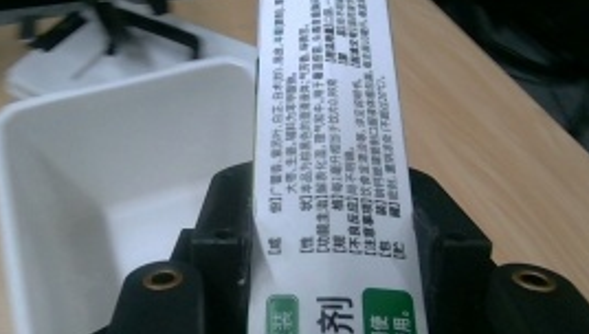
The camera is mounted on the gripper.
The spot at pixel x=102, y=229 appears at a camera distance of 38 cm.
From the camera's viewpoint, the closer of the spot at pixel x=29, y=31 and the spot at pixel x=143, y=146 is the spot at pixel x=143, y=146.
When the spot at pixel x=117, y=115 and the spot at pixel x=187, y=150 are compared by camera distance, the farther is the spot at pixel x=187, y=150.
